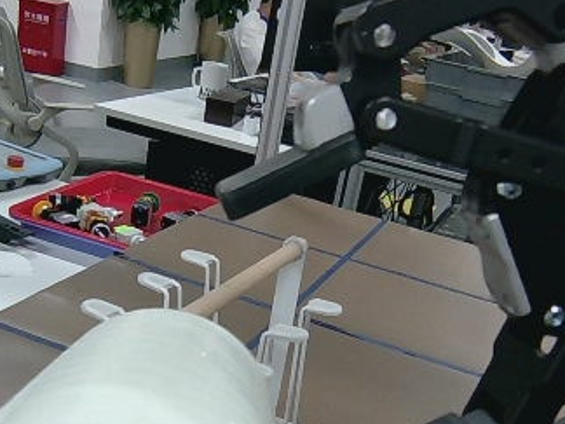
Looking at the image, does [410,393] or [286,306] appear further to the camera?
[410,393]

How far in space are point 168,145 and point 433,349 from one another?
1382mm

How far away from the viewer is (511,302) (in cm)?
21.9

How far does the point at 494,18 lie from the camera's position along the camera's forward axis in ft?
0.682

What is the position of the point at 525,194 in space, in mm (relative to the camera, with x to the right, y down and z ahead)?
(62, -4, 212)

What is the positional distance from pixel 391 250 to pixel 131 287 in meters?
0.453

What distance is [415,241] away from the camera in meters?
1.284

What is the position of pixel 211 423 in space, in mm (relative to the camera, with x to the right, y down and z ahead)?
(-14, 41, 155)

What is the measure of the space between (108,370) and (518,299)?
112 millimetres

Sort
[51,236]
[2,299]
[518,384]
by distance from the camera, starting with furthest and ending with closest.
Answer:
[51,236], [2,299], [518,384]

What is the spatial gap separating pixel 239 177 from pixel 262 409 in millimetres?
60

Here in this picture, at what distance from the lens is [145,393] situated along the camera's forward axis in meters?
0.156

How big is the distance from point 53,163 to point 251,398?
137.6 centimetres

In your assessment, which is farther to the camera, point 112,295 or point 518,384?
point 112,295

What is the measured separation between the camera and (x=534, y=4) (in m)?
0.205

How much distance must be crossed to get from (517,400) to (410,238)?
1.079 meters

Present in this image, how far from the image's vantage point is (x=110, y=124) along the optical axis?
217.7cm

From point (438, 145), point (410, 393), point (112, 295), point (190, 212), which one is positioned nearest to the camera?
point (438, 145)

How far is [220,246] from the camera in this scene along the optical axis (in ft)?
3.621

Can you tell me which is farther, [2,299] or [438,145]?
[2,299]

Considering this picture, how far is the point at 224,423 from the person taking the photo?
0.158 metres

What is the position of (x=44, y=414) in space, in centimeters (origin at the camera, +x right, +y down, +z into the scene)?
(-4.6, 3.9, 15.1)

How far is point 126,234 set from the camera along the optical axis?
119.7 centimetres
